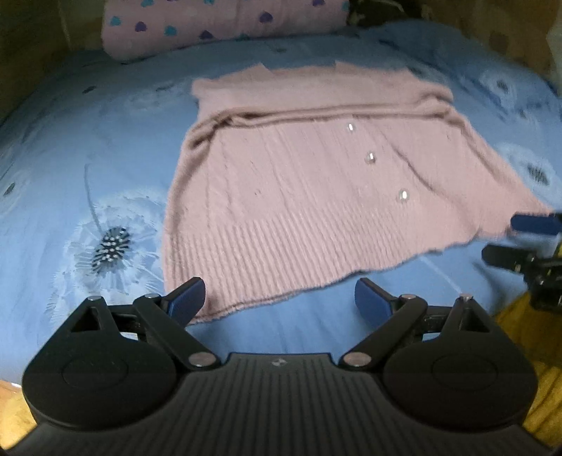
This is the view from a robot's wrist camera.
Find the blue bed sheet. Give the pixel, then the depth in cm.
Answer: (x=87, y=140), 36.8cm
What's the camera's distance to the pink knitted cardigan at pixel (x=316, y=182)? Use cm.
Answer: 25.7
